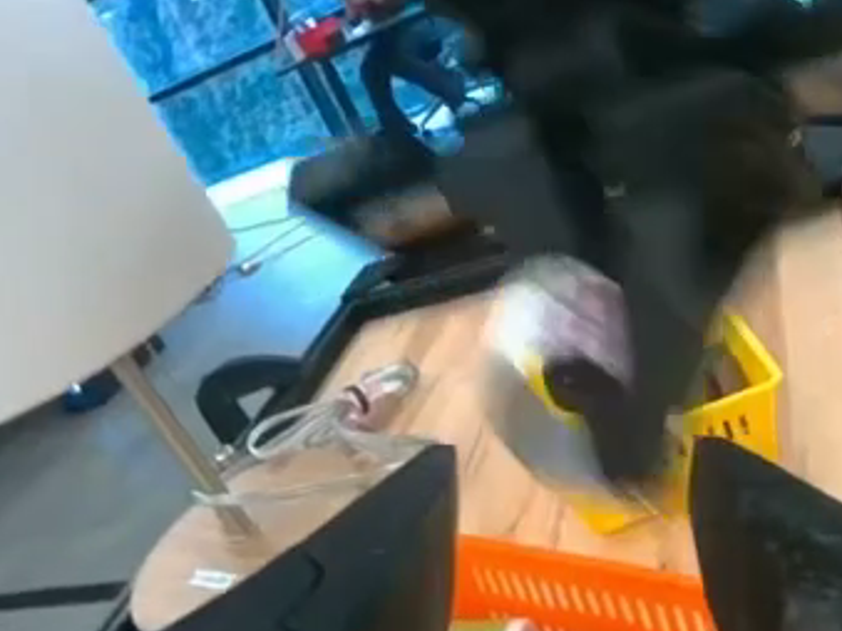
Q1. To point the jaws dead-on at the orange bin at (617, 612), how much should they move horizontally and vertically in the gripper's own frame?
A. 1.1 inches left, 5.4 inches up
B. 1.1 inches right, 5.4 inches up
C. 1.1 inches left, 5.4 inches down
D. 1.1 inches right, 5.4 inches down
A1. D

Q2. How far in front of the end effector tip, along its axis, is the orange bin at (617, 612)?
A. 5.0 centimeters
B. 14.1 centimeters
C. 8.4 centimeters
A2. B

